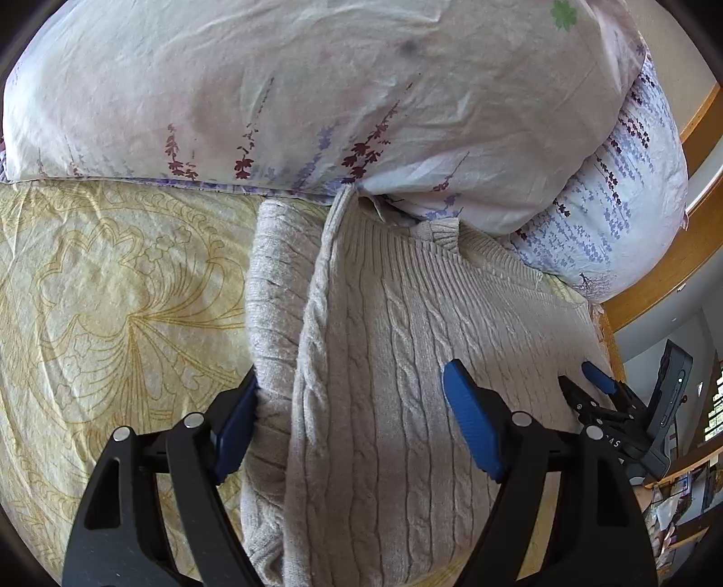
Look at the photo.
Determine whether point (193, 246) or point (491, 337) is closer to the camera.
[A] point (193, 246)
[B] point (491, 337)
A
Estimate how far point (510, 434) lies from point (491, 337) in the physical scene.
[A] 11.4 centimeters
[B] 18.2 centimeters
A
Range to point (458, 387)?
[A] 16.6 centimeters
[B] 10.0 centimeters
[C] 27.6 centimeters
B
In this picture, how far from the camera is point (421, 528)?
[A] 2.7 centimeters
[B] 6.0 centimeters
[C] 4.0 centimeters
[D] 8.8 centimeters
D
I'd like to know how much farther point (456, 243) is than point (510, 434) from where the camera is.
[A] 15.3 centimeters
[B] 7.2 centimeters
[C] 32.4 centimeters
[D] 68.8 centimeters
A
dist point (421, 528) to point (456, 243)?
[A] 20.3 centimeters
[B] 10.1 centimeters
A
